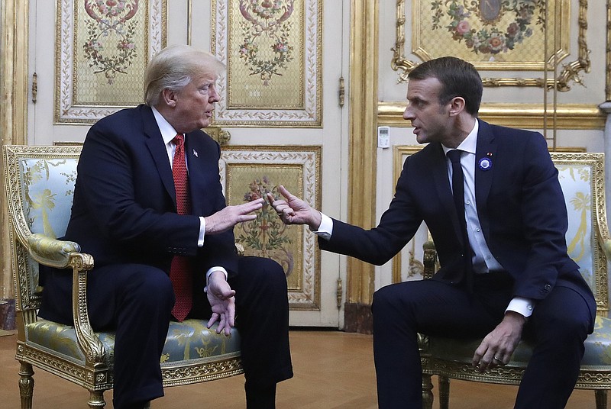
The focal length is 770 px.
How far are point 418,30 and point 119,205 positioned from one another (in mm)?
2541

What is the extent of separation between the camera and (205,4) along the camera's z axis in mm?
4332

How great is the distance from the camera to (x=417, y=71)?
2318 millimetres

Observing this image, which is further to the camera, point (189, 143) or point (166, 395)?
point (166, 395)

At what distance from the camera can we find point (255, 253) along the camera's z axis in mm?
4387

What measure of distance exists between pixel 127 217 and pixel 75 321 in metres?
0.32

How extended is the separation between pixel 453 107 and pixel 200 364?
1049 mm

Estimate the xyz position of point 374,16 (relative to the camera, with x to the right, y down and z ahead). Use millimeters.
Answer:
(380, -1035, 4258)

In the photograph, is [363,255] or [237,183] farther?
[237,183]

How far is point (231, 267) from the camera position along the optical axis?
2322mm

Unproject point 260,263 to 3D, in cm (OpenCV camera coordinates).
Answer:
(-14, 18, 238)

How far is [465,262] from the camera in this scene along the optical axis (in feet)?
7.40

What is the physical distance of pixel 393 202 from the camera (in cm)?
247

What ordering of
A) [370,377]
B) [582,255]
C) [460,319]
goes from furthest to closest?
1. [370,377]
2. [582,255]
3. [460,319]

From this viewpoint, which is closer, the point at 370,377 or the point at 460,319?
the point at 460,319

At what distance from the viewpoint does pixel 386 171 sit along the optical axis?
428 cm

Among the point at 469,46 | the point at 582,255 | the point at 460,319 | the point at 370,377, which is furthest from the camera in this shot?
the point at 469,46

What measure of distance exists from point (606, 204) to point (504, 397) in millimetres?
1543

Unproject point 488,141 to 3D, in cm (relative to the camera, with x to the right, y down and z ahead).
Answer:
(54, -19, 230)

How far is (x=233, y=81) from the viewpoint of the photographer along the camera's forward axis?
4348 millimetres

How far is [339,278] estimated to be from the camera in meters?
4.37

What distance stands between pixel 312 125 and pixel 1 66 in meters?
1.75

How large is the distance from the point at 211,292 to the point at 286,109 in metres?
2.24
